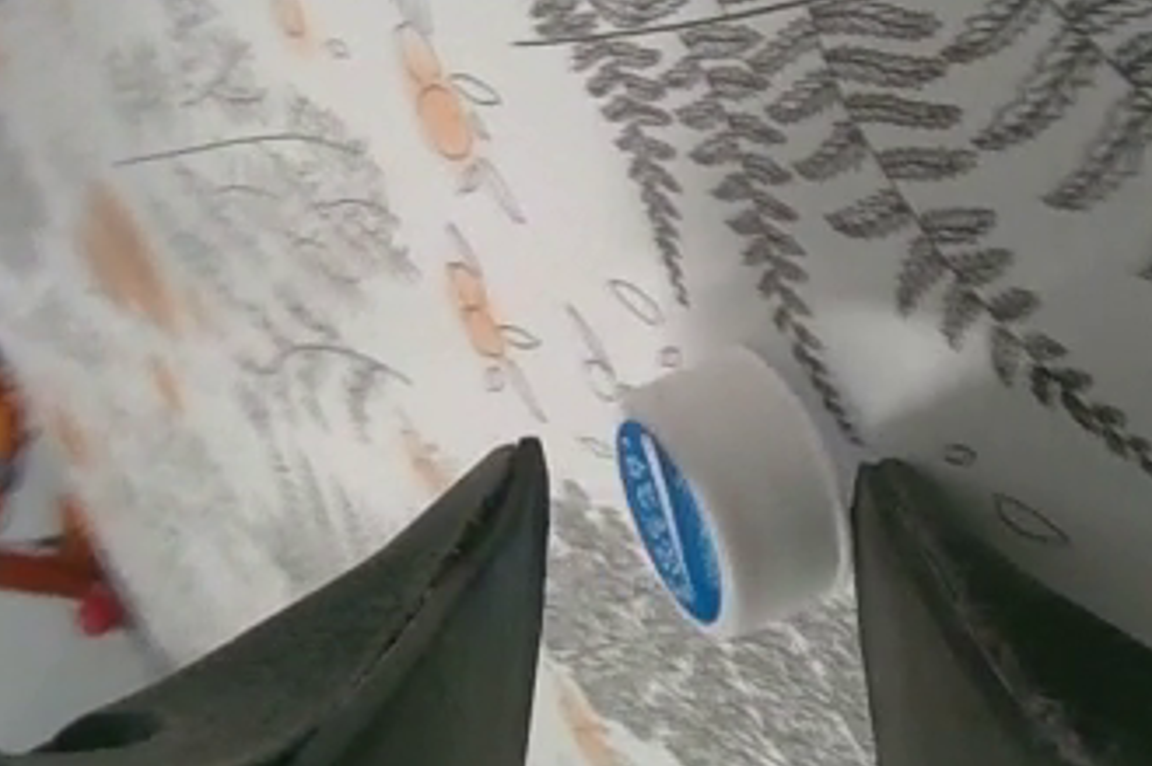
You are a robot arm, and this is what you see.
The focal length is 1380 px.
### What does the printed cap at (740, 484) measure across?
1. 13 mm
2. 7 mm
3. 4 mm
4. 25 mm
4

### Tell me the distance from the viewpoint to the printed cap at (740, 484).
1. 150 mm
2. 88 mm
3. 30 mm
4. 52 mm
1

